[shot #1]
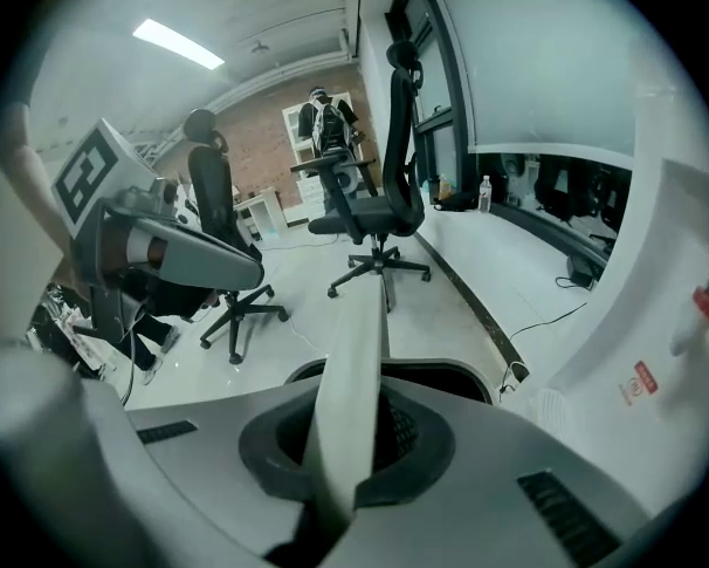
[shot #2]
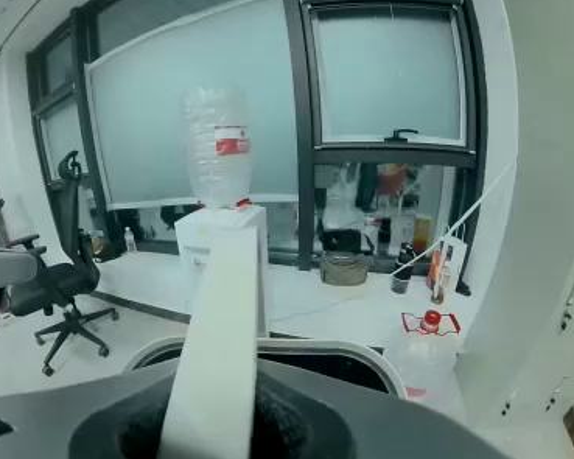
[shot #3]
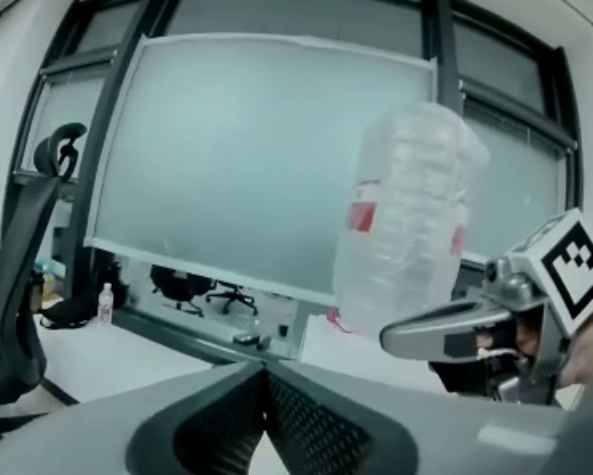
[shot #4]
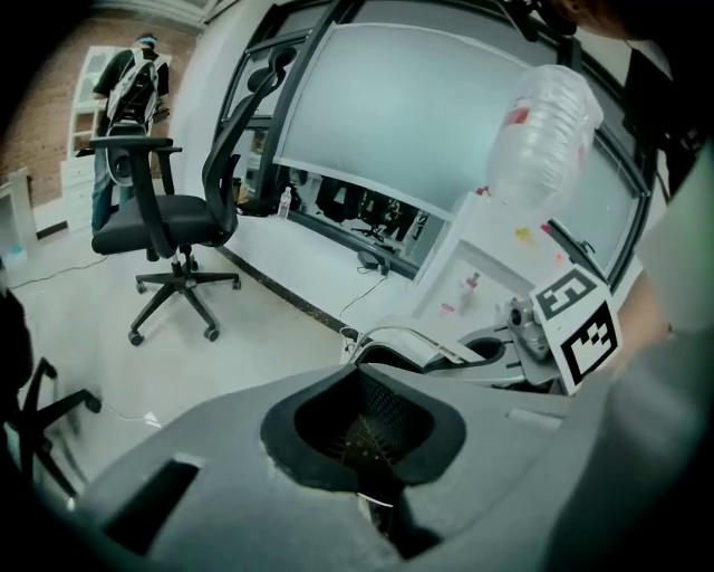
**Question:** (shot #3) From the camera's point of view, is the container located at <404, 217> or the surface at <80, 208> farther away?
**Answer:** the surface at <80, 208>

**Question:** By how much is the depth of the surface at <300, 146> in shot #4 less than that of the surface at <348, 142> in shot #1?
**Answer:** 48 cm

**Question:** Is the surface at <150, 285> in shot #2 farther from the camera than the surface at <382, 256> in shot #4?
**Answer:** yes

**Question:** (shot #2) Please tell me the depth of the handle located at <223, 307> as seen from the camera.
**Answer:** 9 cm

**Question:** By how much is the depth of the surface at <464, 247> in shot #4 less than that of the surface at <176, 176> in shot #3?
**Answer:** 73 cm

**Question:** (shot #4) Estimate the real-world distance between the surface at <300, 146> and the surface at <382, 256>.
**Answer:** 97 cm

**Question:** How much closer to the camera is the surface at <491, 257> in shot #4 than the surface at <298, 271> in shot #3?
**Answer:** 74 cm

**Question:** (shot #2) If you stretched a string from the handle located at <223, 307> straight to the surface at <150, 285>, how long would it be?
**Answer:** 163 cm

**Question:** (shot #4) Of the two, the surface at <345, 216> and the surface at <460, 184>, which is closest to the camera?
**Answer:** the surface at <460, 184>

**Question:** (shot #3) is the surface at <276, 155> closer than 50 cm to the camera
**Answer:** no

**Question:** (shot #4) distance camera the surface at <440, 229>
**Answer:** 94 cm

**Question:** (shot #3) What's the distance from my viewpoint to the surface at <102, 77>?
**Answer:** 106 cm

